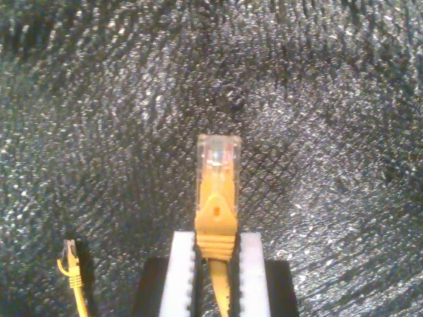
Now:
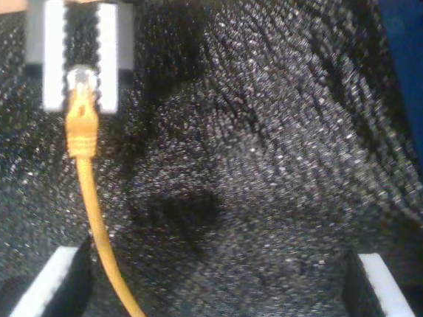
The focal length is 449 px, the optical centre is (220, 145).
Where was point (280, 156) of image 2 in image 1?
[376, 38]
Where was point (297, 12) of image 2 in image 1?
out of view
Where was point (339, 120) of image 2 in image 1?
out of view
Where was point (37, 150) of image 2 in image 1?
[80, 14]
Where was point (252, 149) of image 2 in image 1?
[342, 26]
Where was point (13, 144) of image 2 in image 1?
[52, 6]
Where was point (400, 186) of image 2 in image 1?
out of view
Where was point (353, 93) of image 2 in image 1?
out of view
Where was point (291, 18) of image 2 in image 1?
out of view
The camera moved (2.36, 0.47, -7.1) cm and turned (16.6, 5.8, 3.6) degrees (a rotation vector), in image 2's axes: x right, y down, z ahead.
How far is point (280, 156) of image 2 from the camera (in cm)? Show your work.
Match in image 1: (376, 38)
Lens distortion: small
Without the rotation = (376, 38) rotated by (-16.6, -5.8, -3.6) degrees = (320, 164)
Shift in x = 320 - 280 = 40 px
Pixels from centre = 320 - 220 = 100 px
Depth = (focal length × move right - pixels from centre × move ahead) / shift = (449 × 2.36 - 100 × (-7.1)) / 40 = (1059.64 - (-710)) / 40 = 1769.64 / 40 = 44.2 cm
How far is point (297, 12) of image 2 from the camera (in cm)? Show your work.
Match in image 1: out of view, so can't triangulate
Depth by eye ≈ 47.5 cm
